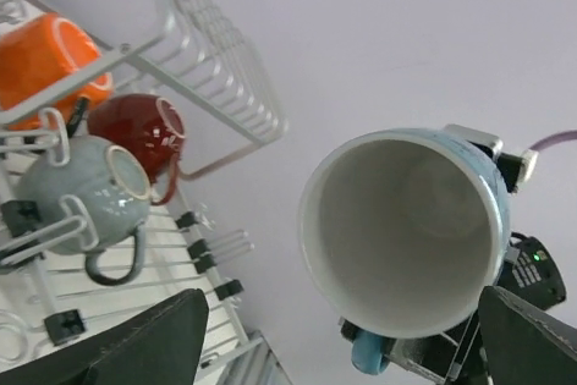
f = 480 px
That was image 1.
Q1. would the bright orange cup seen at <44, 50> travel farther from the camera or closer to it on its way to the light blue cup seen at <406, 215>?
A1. Closer.

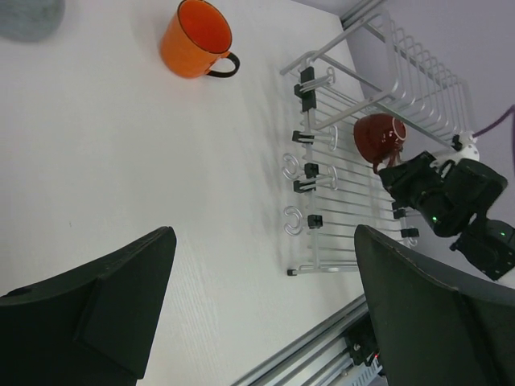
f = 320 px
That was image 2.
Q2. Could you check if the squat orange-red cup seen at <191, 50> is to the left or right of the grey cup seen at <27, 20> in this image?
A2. Right.

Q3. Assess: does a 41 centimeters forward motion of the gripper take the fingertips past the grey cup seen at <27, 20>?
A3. Yes.

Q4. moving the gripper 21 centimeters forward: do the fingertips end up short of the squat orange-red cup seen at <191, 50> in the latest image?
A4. Yes.

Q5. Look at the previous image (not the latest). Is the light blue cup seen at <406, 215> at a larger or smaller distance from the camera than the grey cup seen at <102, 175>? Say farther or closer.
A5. Closer.

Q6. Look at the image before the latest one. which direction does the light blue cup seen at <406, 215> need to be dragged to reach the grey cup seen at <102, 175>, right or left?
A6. Left.

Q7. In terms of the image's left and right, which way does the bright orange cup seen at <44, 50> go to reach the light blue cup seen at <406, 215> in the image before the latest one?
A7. Right.

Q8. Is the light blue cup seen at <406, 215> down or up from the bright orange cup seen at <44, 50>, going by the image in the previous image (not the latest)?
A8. Down.

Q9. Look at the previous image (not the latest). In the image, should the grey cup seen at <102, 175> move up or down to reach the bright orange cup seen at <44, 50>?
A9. Up.

